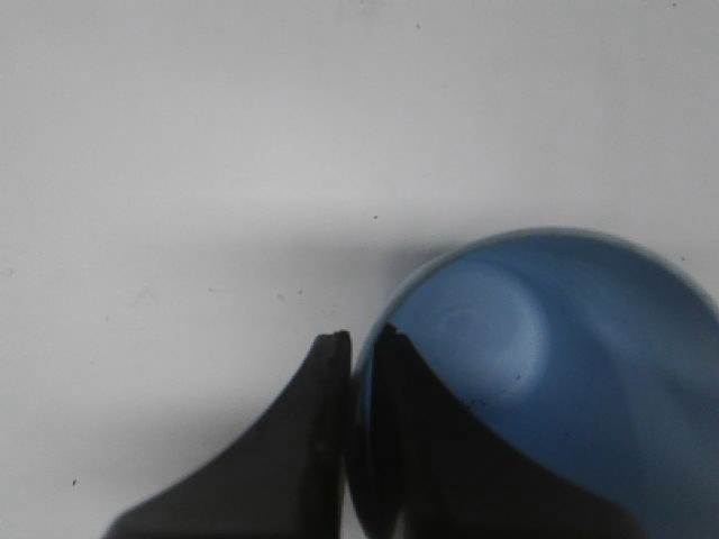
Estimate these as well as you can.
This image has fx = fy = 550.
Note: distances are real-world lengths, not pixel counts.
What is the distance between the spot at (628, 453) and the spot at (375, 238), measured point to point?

Straight line: 0.095 metres.

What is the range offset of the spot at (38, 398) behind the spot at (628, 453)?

0.034 metres, approximately.

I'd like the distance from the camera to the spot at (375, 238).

Depth: 0.184 metres.

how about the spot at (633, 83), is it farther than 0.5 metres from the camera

nope

